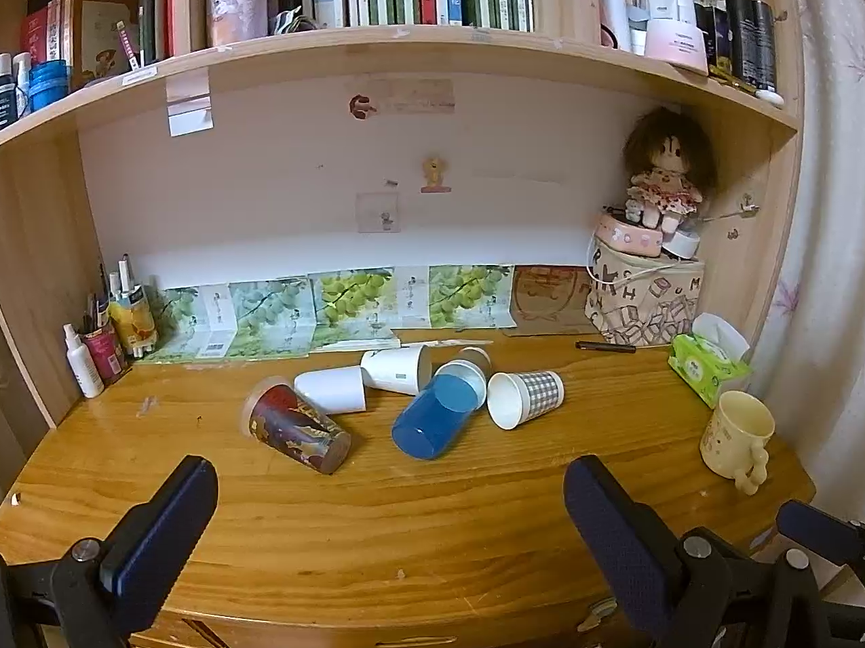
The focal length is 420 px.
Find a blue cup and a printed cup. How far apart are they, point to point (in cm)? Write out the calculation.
Blue cup: at (439, 411), depth ≈ 47.7 cm
Printed cup: at (519, 399), depth ≈ 47.8 cm
Offset in the image plane ≈ 9.7 cm
Depth offset = 47.8 - 47.7 = 0.1 cm
Distance = sqrt(offset in the image plane^2 + depth offset^2) = sqrt(9.7^2 + 0.1^2) = 9.7 cm
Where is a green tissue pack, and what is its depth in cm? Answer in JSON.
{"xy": [707, 356], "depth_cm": 50.3}
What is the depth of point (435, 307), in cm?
76.2
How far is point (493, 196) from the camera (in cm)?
66.2
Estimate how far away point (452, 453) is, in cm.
48.2
